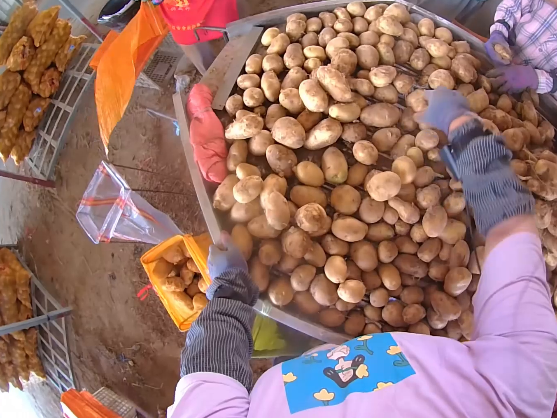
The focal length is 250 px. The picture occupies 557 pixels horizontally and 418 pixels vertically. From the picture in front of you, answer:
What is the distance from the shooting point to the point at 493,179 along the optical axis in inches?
10.34

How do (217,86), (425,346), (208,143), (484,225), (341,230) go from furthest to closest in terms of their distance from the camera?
1. (217,86)
2. (208,143)
3. (341,230)
4. (484,225)
5. (425,346)

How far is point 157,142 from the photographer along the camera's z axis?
4.908ft

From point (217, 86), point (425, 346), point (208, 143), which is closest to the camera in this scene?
point (425, 346)

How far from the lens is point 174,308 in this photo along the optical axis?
2.595ft

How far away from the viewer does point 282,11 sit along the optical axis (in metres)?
0.582

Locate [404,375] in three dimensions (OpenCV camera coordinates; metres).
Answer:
(0.132, 0.191, 0.214)

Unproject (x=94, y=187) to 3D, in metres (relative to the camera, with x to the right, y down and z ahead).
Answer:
(-0.785, -0.075, 0.857)

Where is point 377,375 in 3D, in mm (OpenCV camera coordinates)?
(105, 193, 228)

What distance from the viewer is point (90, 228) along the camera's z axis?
0.813m

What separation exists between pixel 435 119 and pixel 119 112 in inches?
43.56

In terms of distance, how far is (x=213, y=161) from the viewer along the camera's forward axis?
0.566 meters

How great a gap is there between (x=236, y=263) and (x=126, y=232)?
0.689m

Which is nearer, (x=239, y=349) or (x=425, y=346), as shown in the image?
(x=425, y=346)

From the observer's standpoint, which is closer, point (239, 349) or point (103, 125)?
point (239, 349)

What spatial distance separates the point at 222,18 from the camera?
817 millimetres

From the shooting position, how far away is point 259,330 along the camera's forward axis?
3.150ft

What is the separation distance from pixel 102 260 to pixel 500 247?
80.39 inches

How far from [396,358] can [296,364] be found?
131mm

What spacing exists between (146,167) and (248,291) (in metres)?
1.361

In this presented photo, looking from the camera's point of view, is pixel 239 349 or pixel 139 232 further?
pixel 139 232

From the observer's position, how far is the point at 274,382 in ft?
0.856

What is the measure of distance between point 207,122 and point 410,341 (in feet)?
2.007
